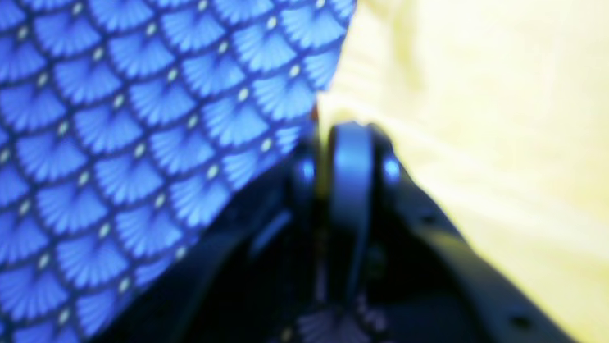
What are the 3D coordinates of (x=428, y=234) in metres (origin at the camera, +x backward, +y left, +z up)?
(-0.081, -0.023, -0.012)

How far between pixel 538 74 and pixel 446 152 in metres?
0.062

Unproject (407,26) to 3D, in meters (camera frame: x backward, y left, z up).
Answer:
(-0.221, -0.052, 0.072)

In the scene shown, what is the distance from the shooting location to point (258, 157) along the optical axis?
0.214 m

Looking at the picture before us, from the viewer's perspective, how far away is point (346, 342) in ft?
0.643

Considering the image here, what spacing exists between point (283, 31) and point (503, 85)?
0.371 feet

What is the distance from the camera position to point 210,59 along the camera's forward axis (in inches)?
8.83

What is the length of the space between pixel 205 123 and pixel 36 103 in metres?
0.082

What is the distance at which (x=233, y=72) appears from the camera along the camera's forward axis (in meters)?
0.222

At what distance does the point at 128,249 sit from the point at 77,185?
0.039 m

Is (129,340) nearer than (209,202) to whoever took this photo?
Yes

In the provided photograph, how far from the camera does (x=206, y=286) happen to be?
0.068 m

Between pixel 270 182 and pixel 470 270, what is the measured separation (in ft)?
0.152

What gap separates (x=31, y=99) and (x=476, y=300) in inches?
9.05

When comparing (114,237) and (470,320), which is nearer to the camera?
(470,320)

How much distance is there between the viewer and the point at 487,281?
68 mm

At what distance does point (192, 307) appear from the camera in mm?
64

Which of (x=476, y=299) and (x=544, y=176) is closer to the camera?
(x=476, y=299)

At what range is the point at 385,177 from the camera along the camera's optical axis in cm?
9.9

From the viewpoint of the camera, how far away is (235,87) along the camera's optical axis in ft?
0.722

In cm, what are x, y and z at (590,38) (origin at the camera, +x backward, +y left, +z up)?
(-21.6, -14.4, 6.7)
